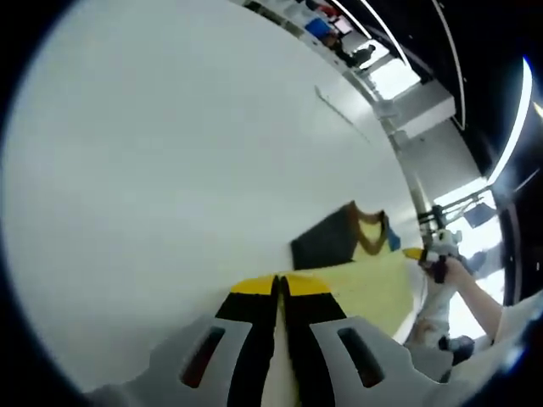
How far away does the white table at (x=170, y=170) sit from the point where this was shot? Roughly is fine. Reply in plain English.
The depth of the white table at (x=170, y=170) is 4 in.

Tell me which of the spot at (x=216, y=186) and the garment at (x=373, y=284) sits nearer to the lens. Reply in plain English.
Between the spot at (x=216, y=186) and the garment at (x=373, y=284), the one that comes first in depth is the spot at (x=216, y=186).

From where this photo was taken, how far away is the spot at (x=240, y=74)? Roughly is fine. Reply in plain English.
The camera sees the spot at (x=240, y=74) at a depth of 8 in.

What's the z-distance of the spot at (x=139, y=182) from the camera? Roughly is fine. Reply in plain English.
The camera is separated from the spot at (x=139, y=182) by 3 in.

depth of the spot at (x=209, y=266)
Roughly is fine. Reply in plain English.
The camera is separated from the spot at (x=209, y=266) by 4 in.

